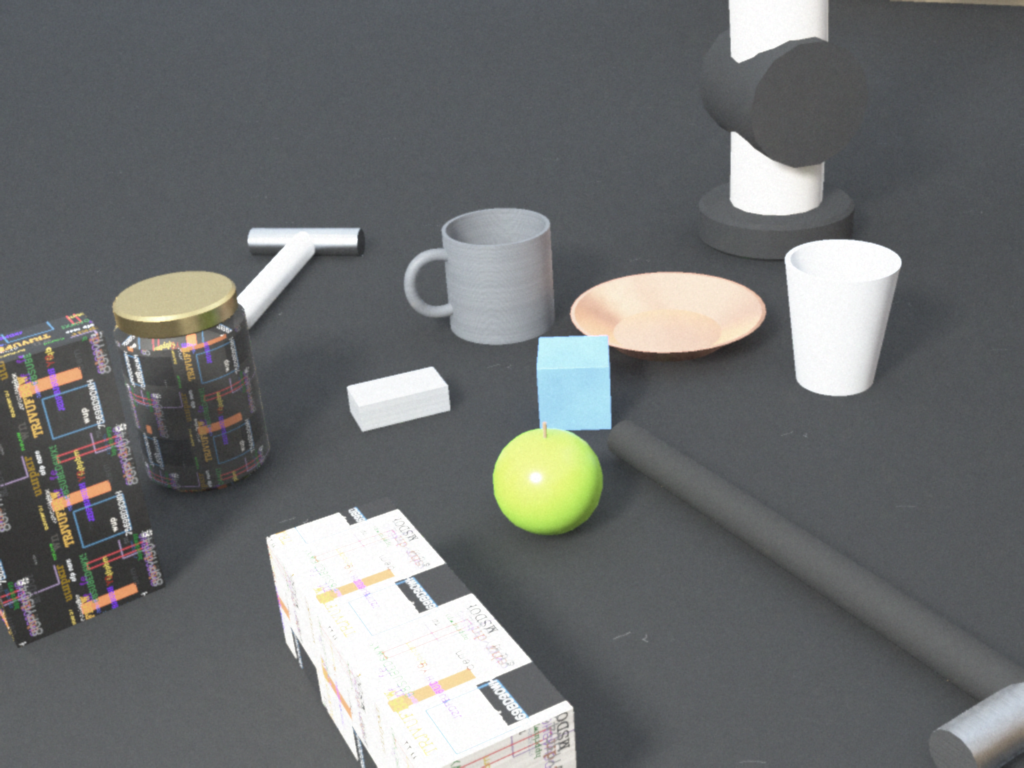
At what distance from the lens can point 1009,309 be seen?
0.96 meters

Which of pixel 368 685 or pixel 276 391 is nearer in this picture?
pixel 368 685

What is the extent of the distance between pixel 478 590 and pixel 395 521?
3.37 inches

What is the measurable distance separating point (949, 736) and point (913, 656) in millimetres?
75

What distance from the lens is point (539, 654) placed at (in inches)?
24.84

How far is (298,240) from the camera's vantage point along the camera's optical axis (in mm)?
1138

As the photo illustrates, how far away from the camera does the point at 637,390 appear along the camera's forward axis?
0.88 metres

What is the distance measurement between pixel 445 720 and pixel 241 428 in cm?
34.8

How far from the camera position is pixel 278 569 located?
24.19 inches

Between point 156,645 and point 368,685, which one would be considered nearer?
point 368,685

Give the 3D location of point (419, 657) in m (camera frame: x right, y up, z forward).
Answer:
(-0.041, -0.120, 0.528)

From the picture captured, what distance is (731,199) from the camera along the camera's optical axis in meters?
1.13

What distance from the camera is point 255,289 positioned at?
103.8 cm

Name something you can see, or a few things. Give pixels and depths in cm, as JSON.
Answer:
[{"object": "cup", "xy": [839, 312], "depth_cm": 81.8}, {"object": "mug", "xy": [492, 276], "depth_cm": 94.0}]

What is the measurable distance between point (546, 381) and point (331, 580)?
0.919ft

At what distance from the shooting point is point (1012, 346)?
0.91 m

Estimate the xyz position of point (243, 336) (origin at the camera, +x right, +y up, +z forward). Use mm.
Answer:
(-173, 31, 774)

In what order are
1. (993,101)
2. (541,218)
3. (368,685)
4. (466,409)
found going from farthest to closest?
(993,101) → (541,218) → (466,409) → (368,685)
